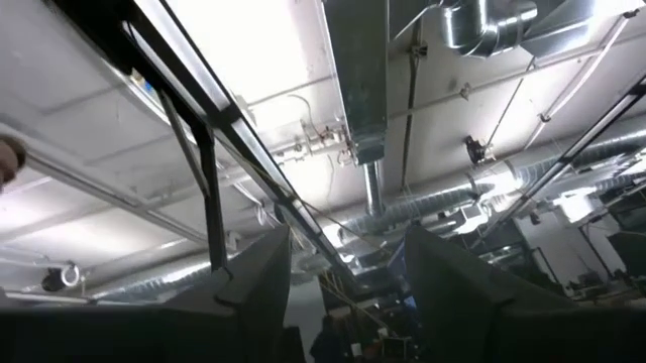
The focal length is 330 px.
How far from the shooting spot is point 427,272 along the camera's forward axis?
9.0 cm

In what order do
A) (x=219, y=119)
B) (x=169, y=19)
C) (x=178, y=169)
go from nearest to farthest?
(x=169, y=19), (x=219, y=119), (x=178, y=169)

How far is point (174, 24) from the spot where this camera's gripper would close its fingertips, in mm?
1362

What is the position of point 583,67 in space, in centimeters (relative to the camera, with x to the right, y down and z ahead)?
(274.1, -122.1, 335.7)

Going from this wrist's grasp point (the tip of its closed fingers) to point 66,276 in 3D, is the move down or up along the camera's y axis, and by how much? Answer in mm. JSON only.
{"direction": "down", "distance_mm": 1313}

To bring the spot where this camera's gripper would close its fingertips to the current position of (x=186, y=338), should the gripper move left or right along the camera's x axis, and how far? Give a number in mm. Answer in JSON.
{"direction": "left", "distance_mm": 26}

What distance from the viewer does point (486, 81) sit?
3.25 meters

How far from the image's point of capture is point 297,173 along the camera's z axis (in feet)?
12.40

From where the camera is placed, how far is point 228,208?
435.4 centimetres

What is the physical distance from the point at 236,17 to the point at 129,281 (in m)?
4.56

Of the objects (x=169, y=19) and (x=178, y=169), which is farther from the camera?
(x=178, y=169)

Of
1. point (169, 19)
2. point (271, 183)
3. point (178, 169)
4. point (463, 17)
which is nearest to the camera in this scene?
point (169, 19)

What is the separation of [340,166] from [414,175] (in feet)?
4.51

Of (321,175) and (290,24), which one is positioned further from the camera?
(321,175)

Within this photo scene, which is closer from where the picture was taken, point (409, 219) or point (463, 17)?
point (463, 17)

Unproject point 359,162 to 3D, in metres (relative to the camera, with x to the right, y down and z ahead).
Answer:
(0.409, -0.222, 3.356)

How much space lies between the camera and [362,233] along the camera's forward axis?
5.37 metres

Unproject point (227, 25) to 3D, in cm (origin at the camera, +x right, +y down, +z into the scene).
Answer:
(-58.9, -101.7, 208.0)

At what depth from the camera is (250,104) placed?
2.74 metres

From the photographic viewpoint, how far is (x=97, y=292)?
496.9cm

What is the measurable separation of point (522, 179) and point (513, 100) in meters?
1.70

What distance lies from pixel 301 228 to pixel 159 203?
1.53 metres

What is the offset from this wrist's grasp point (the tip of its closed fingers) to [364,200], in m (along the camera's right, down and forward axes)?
(0.670, 0.217, 4.843)

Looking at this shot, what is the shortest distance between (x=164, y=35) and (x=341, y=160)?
102.39 inches

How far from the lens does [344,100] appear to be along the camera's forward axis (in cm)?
242.9

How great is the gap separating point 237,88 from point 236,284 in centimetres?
268.6

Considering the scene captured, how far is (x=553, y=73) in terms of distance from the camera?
334.9cm
